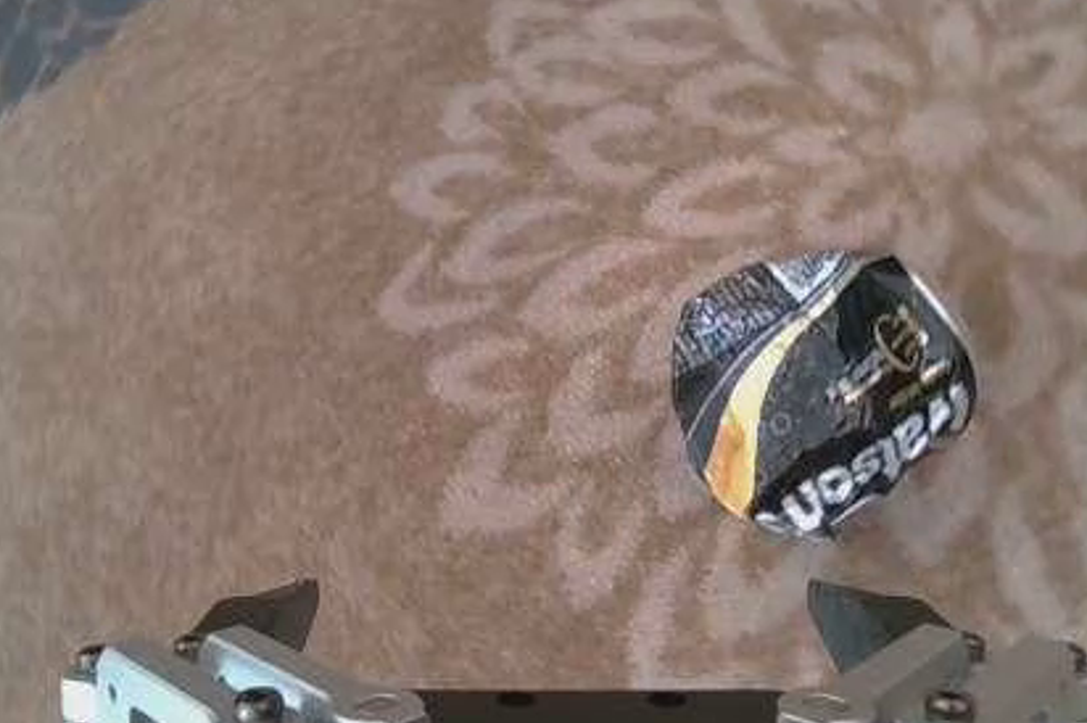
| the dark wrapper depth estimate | 0.321m |
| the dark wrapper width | 0.094m |
